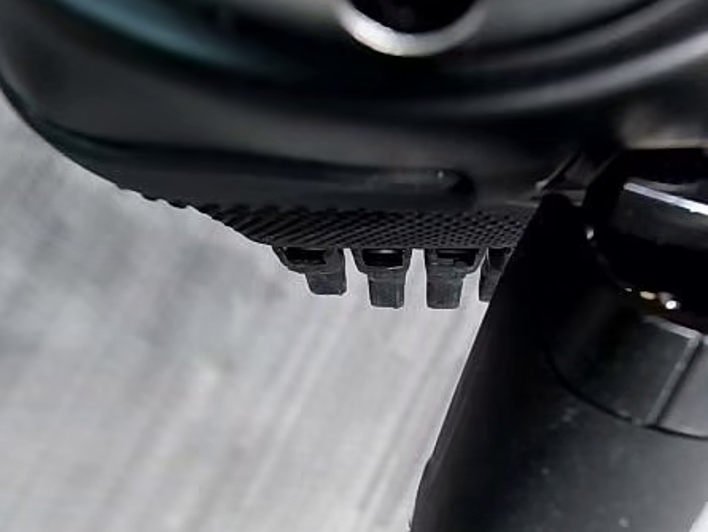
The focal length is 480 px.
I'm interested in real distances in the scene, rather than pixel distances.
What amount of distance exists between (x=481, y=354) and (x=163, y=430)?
0.713 m

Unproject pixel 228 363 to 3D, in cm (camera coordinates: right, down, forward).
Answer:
(-18.8, 15.2, 75.3)

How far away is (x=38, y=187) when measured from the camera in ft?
1.909

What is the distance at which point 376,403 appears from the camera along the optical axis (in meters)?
0.984

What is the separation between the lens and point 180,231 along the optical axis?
2.229 feet

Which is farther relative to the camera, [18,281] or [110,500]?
[110,500]

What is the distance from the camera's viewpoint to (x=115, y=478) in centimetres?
67.2

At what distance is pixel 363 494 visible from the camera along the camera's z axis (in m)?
1.006

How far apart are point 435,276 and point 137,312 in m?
0.570

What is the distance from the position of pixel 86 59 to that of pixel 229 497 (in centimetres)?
85.6

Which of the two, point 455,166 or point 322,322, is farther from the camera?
point 322,322

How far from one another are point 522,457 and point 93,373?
66.4 cm

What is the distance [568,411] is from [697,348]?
0.074 feet

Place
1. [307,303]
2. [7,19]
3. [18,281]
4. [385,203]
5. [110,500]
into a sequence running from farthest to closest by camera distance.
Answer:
[307,303] > [110,500] > [18,281] > [385,203] > [7,19]

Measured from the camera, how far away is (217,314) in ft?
2.392

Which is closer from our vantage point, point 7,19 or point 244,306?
point 7,19

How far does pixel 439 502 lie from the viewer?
99 millimetres

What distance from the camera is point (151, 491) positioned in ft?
2.318

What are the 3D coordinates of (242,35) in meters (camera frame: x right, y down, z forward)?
(-0.011, -0.023, 0.056)

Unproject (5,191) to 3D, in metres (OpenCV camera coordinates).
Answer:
(-0.352, -0.071, 0.565)

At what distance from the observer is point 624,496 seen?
7.3cm

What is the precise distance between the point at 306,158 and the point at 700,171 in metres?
0.054

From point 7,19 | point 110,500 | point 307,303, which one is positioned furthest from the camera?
point 307,303
